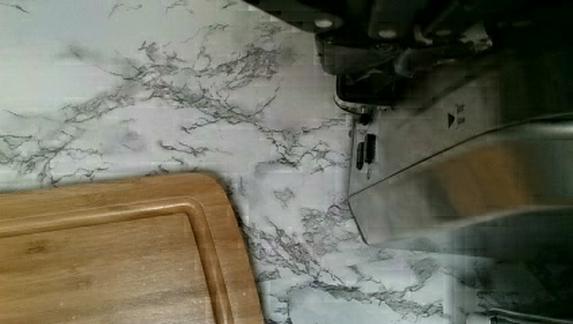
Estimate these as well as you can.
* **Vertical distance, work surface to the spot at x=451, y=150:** 140 mm
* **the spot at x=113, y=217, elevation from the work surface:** 18 mm
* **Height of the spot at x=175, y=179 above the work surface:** 17 mm
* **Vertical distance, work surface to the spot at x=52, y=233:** 18 mm
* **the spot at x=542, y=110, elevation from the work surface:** 170 mm
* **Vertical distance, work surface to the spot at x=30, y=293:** 19 mm
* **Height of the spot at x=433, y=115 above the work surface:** 130 mm
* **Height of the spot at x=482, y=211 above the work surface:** 139 mm
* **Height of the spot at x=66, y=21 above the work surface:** 0 mm
